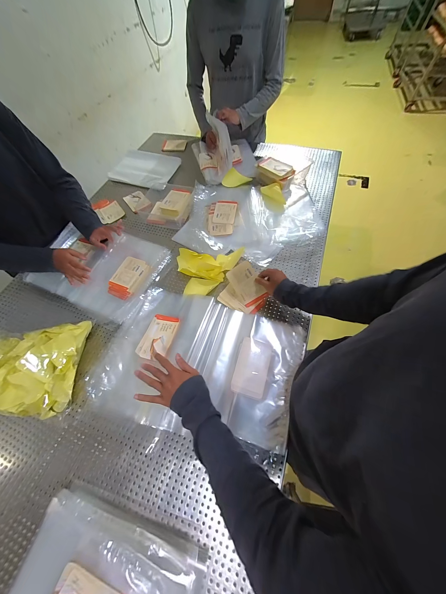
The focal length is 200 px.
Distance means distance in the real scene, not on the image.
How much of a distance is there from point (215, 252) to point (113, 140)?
5.124 feet

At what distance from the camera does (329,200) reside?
82.1 cm

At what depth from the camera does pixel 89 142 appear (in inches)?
56.04

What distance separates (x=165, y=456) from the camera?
1.531 ft

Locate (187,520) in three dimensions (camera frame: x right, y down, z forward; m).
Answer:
(-0.074, 0.467, 0.413)

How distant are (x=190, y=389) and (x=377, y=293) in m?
0.437

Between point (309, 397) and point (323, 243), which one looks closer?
point (309, 397)

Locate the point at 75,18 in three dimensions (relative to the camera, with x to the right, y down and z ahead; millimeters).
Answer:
(-840, -1582, 1122)

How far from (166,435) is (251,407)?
21.9 centimetres

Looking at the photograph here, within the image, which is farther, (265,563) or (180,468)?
(180,468)

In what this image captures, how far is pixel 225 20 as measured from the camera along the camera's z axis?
750 millimetres

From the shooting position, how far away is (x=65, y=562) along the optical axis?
0.372m

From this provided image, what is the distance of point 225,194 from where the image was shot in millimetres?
865

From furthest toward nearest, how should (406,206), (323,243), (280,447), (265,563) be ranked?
(406,206) → (323,243) → (280,447) → (265,563)

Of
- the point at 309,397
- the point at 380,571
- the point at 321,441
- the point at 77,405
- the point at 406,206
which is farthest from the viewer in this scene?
the point at 406,206

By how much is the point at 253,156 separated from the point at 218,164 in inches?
7.07

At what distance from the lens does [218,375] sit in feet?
1.772

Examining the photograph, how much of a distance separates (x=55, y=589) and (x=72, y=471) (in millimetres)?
169

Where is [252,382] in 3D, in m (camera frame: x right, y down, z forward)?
(0.075, 0.220, 0.510)

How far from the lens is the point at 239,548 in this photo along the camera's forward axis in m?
0.249

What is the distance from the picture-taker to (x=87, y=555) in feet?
1.228

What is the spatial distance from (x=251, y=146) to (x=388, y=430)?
122.4 centimetres
